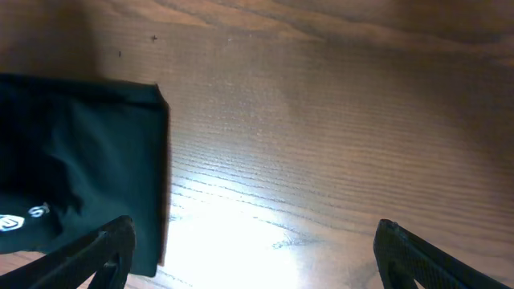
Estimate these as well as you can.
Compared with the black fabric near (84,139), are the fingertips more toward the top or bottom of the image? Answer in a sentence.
The fingertips are nearer the bottom of the image than the black fabric near (84,139).
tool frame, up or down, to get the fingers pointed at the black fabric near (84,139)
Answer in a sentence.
For pointing at the black fabric near (84,139), the required vertical shift in the gripper frame is down.
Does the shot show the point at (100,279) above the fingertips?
No.
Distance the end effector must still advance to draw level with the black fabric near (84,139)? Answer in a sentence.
The approach depth from the fingertips to the black fabric near (84,139) is about 165 mm.
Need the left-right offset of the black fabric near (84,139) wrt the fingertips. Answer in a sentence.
Laterally, the black fabric near (84,139) lies away from the gripper tips by 171 mm left.
